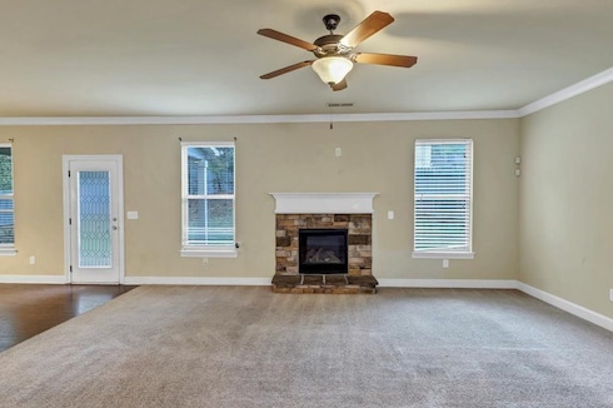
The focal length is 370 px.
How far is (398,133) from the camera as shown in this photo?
563cm

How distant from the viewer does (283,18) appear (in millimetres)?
2563

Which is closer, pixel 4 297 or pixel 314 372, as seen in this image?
pixel 314 372

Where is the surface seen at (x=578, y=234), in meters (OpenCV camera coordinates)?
(3.10, 0.35, 4.27)

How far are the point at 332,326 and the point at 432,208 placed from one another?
2.66 m

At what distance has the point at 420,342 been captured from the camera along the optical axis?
349cm

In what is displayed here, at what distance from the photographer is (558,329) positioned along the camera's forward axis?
12.6 ft

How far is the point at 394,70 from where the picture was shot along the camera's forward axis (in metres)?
3.64

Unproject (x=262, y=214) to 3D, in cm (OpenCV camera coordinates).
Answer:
(-69, 17, 572)

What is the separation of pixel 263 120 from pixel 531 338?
437 cm

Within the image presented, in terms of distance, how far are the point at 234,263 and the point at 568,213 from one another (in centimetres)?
450

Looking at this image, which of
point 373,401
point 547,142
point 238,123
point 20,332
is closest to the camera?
point 373,401

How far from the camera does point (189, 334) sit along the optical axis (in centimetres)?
366

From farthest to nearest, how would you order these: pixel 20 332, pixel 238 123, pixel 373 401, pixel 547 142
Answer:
1. pixel 238 123
2. pixel 547 142
3. pixel 20 332
4. pixel 373 401

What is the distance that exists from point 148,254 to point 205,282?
1018 mm

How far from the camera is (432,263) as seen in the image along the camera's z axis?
5.62m

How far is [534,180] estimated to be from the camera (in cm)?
512

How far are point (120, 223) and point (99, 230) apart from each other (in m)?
0.39

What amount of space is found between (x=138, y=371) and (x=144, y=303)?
202 centimetres

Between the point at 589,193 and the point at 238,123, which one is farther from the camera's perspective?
the point at 238,123

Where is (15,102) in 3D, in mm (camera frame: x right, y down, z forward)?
(-3828, -1339, 4826)

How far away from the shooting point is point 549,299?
4766 millimetres

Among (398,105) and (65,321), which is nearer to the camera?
(65,321)
